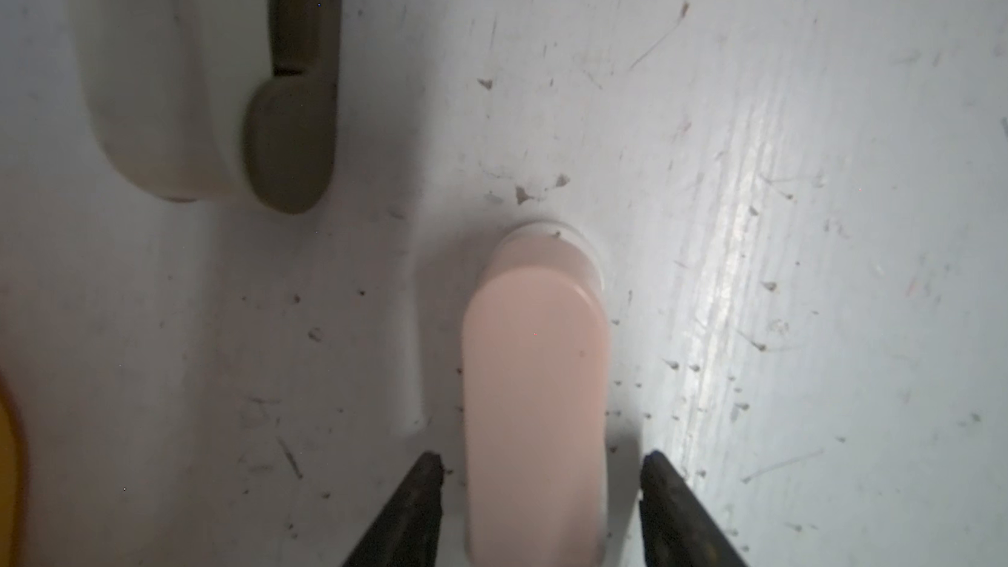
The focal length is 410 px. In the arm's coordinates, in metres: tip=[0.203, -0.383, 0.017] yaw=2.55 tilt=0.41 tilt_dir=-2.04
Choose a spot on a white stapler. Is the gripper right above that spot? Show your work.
White stapler: at (174, 41)
Going straight down, the gripper lands at: (537, 453)
Offset right in the image ~ -0.055 m
Offset up in the image ~ 0.081 m
Image right, in the arm's axes = (cos(yaw), sin(yaw)) = (cos(2.55), sin(2.55)) = (-0.830, 0.558)
Image up, in the arm's axes = (-sin(yaw), cos(yaw)) = (-0.558, -0.830)
Move = offset right * image right + offset up * image up = -0.055 * (-0.830, 0.558) + 0.081 * (-0.558, -0.830) = (0.000, -0.098) m
New position = tip + move = (0.203, -0.383) + (0.000, -0.098) = (0.203, -0.481) m
Distance to move = sqrt(0.000**2 + (-0.098)**2) = 0.098 m
Lined up (within 0.02 m)? 0.098 >= 0.02, so no
